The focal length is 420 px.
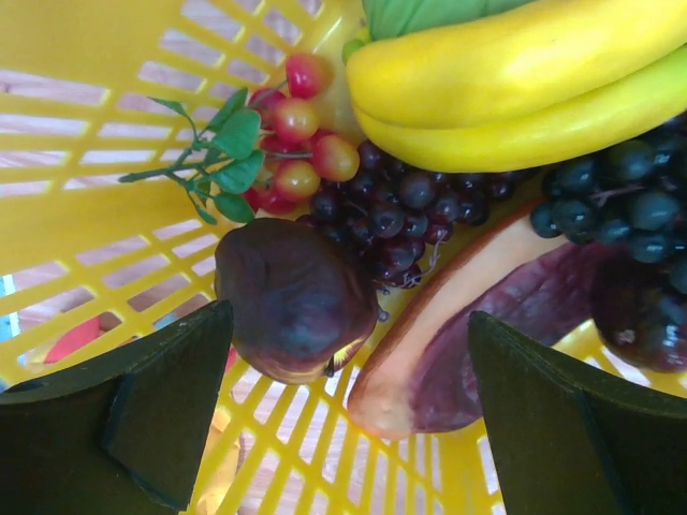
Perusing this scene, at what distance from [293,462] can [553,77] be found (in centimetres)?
18.6

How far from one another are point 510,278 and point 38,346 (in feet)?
0.712

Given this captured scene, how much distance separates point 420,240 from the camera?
0.731 ft

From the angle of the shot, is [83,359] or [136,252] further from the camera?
[136,252]

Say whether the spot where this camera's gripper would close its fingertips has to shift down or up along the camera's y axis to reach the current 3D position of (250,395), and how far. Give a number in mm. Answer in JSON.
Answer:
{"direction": "down", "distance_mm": 44}

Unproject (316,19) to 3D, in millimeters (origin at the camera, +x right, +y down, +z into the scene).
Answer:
(-18, -130, 223)

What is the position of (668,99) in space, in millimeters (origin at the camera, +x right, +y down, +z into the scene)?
(122, -62, 158)

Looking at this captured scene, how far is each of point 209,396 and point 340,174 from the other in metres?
0.136

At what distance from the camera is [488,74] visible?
14.3cm

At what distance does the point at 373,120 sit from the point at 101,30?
0.106 meters

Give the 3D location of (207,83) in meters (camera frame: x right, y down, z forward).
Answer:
(-0.067, -0.083, 0.195)

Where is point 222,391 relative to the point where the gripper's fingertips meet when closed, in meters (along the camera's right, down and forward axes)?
(-0.057, 0.040, 0.039)

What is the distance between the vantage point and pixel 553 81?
142 mm

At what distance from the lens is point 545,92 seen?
0.478 feet

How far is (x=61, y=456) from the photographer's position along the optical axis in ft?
0.206

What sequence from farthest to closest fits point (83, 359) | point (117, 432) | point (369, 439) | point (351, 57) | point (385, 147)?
point (369, 439), point (385, 147), point (351, 57), point (83, 359), point (117, 432)

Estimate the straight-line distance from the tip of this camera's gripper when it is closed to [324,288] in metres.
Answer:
0.034

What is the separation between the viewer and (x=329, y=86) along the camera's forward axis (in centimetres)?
23.8

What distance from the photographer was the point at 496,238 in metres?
0.226

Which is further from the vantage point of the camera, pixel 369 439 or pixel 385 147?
pixel 369 439

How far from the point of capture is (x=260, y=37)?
7.89 inches

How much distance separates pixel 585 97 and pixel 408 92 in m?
0.068

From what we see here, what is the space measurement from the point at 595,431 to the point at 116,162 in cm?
20.1

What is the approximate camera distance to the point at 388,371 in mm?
231

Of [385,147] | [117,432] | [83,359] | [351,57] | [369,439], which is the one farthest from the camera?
[369,439]

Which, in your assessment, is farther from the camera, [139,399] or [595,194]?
[595,194]

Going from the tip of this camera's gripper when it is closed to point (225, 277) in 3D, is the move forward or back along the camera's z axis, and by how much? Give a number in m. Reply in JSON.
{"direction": "forward", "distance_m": 0.045}
